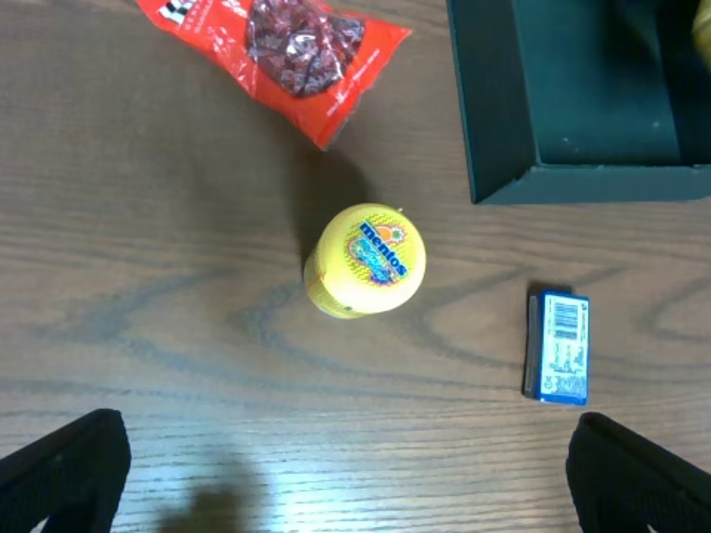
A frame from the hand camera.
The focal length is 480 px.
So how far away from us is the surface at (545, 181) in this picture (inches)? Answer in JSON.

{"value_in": 12.4}

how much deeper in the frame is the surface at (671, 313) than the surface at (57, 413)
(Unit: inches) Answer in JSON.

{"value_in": 4.2}

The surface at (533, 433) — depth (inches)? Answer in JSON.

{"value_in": 13.5}

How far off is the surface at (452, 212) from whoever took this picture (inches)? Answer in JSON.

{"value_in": 14.1}

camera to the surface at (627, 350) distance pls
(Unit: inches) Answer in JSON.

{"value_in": 14.6}

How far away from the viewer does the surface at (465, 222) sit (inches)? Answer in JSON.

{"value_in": 14.1}

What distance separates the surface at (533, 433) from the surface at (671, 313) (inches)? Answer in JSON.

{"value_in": 6.1}

